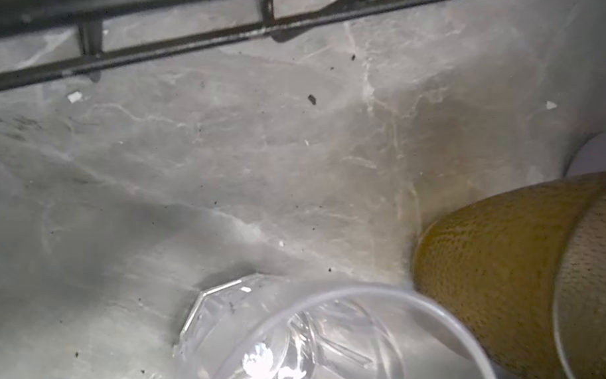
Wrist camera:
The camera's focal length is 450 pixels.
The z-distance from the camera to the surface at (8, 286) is 0.15 m.
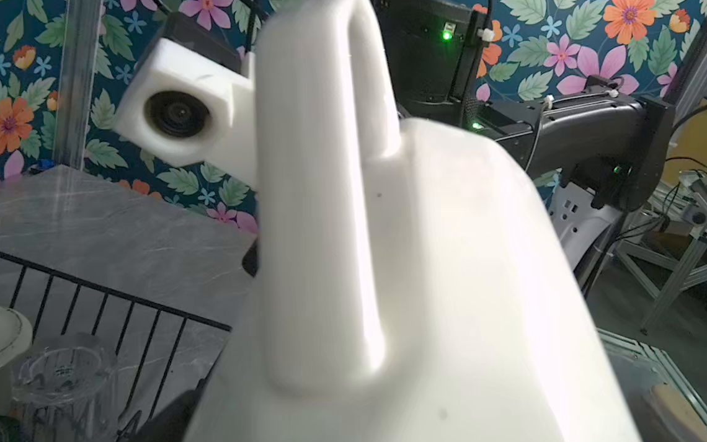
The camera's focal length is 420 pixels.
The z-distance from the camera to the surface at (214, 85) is 0.16 m.
